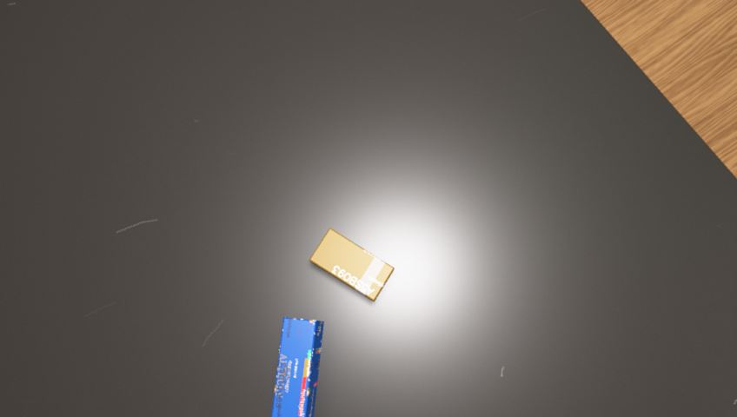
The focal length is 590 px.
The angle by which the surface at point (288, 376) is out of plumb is 90 deg.
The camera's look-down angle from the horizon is 78 deg.
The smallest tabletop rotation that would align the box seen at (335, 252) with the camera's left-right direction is 32 deg.
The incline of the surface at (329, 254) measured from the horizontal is 0 deg.
